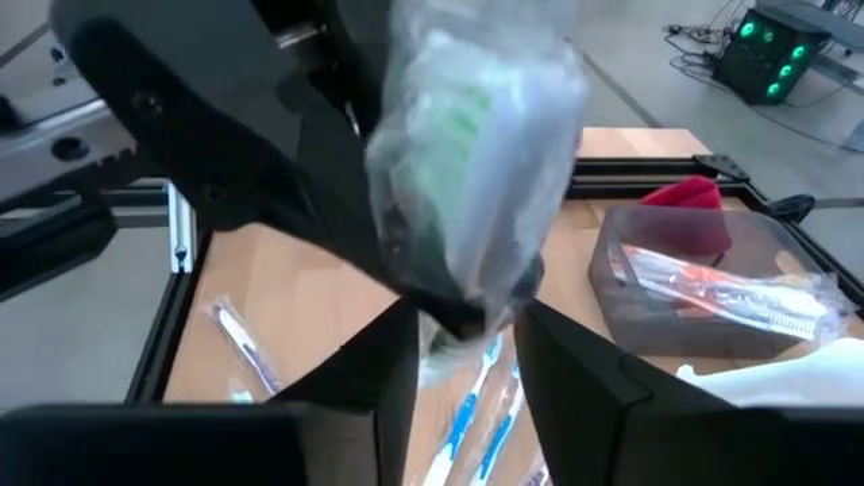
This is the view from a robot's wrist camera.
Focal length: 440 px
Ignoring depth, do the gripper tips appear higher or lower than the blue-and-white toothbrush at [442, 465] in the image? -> higher
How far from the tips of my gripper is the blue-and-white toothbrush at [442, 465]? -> around 272 mm
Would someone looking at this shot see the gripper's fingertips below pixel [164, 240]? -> yes
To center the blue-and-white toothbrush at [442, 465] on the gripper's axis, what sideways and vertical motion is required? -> 2 mm to the left, 223 mm down
